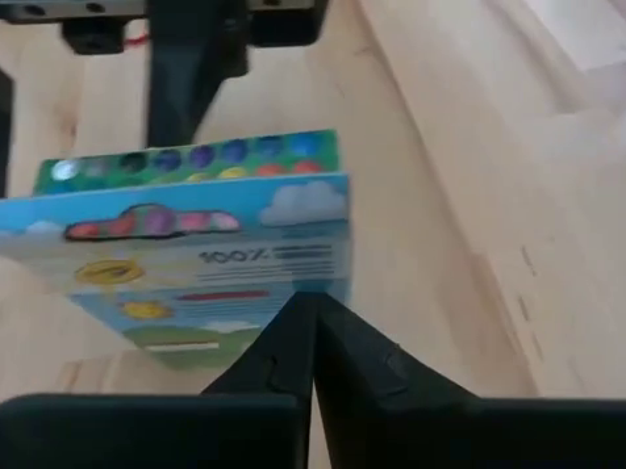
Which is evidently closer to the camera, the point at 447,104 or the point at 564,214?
the point at 564,214

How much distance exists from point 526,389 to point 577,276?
5.3cm

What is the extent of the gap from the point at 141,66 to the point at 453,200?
204 millimetres

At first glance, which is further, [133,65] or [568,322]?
[133,65]

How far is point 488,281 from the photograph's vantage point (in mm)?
180

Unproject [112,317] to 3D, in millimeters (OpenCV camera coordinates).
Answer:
(-58, 24, 118)

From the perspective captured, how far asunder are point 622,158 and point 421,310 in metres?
0.123

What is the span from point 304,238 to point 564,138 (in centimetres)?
18.4

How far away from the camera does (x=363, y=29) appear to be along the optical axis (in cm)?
26.6

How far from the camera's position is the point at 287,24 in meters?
0.166

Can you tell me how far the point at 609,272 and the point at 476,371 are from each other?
0.070 meters

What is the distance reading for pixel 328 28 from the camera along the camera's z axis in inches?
10.60

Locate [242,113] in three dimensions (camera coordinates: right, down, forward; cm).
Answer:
(-4.0, -6.8, 23.6)

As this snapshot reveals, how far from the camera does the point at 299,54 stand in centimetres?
25.8

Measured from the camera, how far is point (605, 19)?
0.842ft

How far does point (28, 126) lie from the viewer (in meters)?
0.242

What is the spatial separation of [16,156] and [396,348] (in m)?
0.249

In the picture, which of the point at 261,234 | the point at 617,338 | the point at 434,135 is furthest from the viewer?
the point at 434,135

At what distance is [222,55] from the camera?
151mm

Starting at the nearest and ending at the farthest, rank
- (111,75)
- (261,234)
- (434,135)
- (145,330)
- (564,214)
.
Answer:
(261,234)
(145,330)
(564,214)
(434,135)
(111,75)

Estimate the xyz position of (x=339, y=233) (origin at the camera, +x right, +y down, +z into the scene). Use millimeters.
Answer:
(5, 0, 86)

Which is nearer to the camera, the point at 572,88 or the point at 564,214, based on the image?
the point at 564,214

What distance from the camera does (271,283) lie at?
104 millimetres
